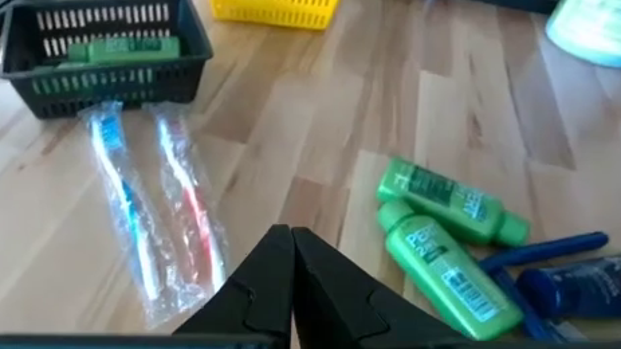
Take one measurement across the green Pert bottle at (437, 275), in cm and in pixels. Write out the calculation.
Actual span: about 3.7 cm
Endpoints: (421, 290), (466, 250)
Apparent span = sqrt((466 - 421)^2 + (290 - 250)^2) = 60 px
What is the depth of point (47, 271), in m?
0.259
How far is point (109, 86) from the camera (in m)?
0.337
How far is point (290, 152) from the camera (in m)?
0.347
